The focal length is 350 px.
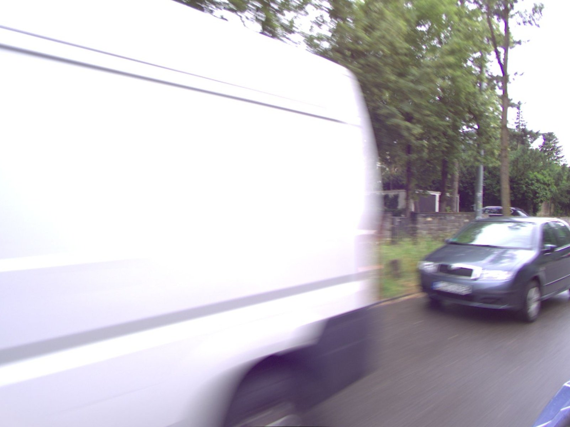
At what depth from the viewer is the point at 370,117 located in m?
2.35

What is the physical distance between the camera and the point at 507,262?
4865 mm

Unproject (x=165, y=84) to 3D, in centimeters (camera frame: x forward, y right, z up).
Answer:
(142, -48, 50)

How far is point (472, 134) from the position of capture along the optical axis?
15534 mm

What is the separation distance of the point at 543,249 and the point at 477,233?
72.9 inches

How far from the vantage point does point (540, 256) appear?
513 centimetres

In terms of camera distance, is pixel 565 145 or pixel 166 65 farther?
pixel 565 145

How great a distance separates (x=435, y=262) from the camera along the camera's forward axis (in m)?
5.68

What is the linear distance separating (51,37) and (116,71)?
0.73ft

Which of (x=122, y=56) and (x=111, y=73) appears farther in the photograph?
(x=122, y=56)

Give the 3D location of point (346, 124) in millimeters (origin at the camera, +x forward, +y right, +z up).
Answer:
(2132, 371, 521)

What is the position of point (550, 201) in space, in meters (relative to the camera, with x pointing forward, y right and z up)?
(28.04, 21.36, 0.96)

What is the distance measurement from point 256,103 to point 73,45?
2.37ft

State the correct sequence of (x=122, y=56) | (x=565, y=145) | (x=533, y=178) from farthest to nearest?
(x=565, y=145), (x=533, y=178), (x=122, y=56)

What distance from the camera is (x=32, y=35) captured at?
121 centimetres

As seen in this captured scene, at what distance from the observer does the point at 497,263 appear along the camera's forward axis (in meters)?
4.88

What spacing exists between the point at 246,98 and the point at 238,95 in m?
0.04

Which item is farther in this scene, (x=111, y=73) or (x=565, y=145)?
(x=565, y=145)

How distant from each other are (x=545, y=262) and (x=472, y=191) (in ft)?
78.4

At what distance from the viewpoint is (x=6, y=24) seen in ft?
3.82

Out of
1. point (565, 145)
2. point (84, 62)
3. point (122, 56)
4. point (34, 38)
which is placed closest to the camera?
point (34, 38)

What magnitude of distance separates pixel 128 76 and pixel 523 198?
30.1m

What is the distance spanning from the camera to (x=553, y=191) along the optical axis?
27781mm
